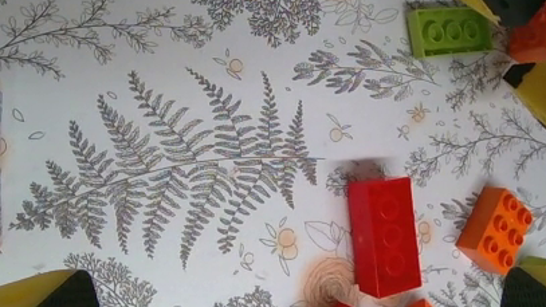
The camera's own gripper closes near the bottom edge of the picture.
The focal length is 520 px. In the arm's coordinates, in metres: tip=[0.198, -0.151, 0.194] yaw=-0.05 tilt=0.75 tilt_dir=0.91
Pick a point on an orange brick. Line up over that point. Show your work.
Orange brick: pixel (535, 43)
Spot straight below the gripper: (121, 221)
Gap right in the picture ≈ 0.273 m
Gap up in the picture ≈ 0.110 m
Picture right, in the arm's axes = (cos(yaw), sin(yaw)) = (cos(-0.05), sin(-0.05)) = (0.999, -0.050)
Picture up, in the arm's axes = (-sin(yaw), cos(yaw)) = (0.050, 0.999)
Move = gap right * picture right + gap up * picture up = 0.273 * (0.999, -0.050) + 0.110 * (0.050, 0.999) = (0.278, 0.096) m
Target = tip + move = (0.198, -0.151) + (0.278, 0.096) = (0.476, -0.055) m
Distance to move = sqrt(0.278^2 + 0.096^2) = 0.294 m
Lined up before the move (within 0.02 m)? 0.294 >= 0.02, so no
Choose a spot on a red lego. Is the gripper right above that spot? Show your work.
Red lego: pixel (381, 204)
Spot straight below the gripper: (121, 221)
Gap right in the picture ≈ 0.137 m
Gap up in the picture ≈ 0.004 m
Picture right, in the arm's axes = (cos(yaw), sin(yaw)) = (cos(-0.05), sin(-0.05)) = (0.999, -0.050)
Picture up, in the arm's axes = (-sin(yaw), cos(yaw)) = (0.050, 0.999)
Move = gap right * picture right + gap up * picture up = 0.137 * (0.999, -0.050) + 0.004 * (0.050, 0.999) = (0.137, -0.003) m
Target = tip + move = (0.198, -0.151) + (0.137, -0.003) = (0.335, -0.154) m
Distance to move = sqrt(0.137^2 + (-0.003)^2) = 0.137 m
Lined up (within 0.02 m)? 0.137 >= 0.02, so no
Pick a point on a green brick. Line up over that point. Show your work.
Green brick: pixel (443, 30)
Spot straight below the gripper: (121, 221)
Gap right in the picture ≈ 0.200 m
Gap up in the picture ≈ 0.114 m
Picture right, in the arm's axes = (cos(yaw), sin(yaw)) = (cos(-0.05), sin(-0.05)) = (0.999, -0.050)
Picture up, in the arm's axes = (-sin(yaw), cos(yaw)) = (0.050, 0.999)
Move = gap right * picture right + gap up * picture up = 0.200 * (0.999, -0.050) + 0.114 * (0.050, 0.999) = (0.206, 0.104) m
Target = tip + move = (0.198, -0.151) + (0.206, 0.104) = (0.404, -0.047) m
Distance to move = sqrt(0.206^2 + 0.104^2) = 0.231 m
Lined up before the move (within 0.02 m)? 0.231 >= 0.02, so no
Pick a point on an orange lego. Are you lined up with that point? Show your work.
Orange lego: pixel (501, 220)
Spot straight below the gripper: (121, 221)
Gap right in the picture ≈ 0.231 m
Gap up in the picture ≈ -0.010 m
Picture right, in the arm's axes = (cos(yaw), sin(yaw)) = (cos(-0.05), sin(-0.05)) = (0.999, -0.050)
Picture up, in the arm's axes = (-sin(yaw), cos(yaw)) = (0.050, 0.999)
Move = gap right * picture right + gap up * picture up = 0.231 * (0.999, -0.050) + (-0.010) * (0.050, 0.999) = (0.230, -0.022) m
Target = tip + move = (0.198, -0.151) + (0.230, -0.022) = (0.428, -0.173) m
Distance to move = sqrt(0.230^2 + (-0.022)^2) = 0.231 m
Lined up (within 0.02 m)? 0.231 >= 0.02, so no
